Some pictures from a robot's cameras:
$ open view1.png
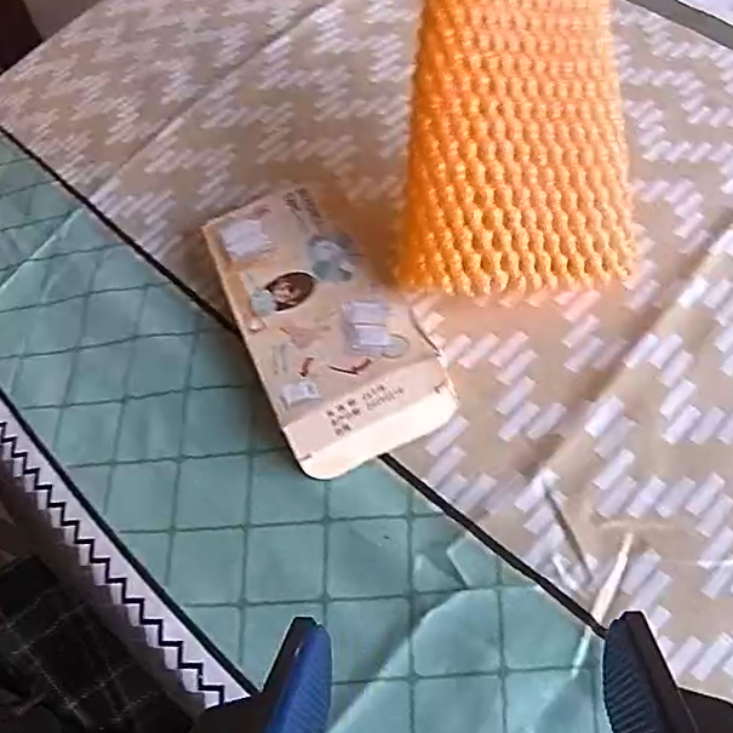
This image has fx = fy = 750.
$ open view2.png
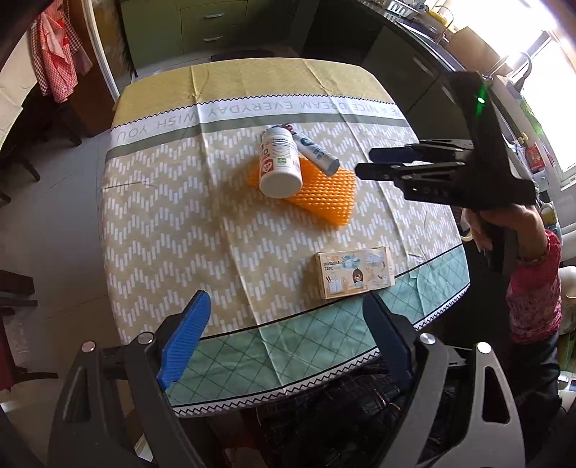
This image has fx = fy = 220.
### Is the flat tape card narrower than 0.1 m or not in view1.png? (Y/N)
Y

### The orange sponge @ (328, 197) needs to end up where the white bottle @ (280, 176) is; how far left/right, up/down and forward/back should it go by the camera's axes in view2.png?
0.060 m to the left, 0.012 m up, 0.054 m back

